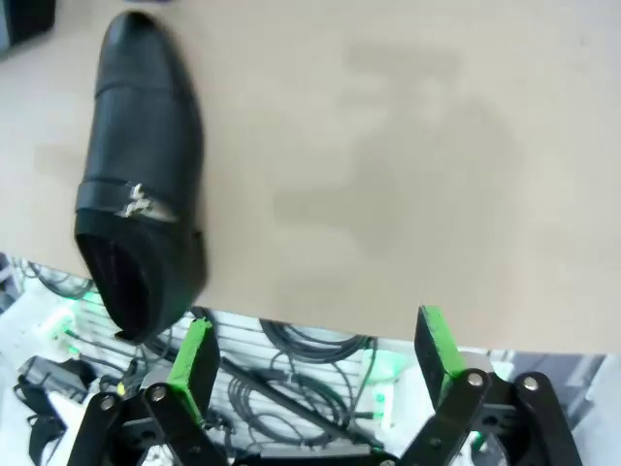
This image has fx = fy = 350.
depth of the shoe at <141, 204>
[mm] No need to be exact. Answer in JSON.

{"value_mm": 230}

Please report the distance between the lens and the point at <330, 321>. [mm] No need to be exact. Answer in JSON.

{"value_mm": 326}

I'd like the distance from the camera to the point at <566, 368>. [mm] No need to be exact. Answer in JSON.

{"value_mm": 1303}

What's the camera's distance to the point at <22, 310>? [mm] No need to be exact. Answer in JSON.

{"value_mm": 565}

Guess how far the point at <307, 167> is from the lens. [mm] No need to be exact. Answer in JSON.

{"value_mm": 267}

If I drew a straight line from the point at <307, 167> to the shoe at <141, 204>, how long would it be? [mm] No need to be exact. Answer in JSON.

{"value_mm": 127}

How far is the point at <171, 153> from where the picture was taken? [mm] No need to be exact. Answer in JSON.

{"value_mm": 245}

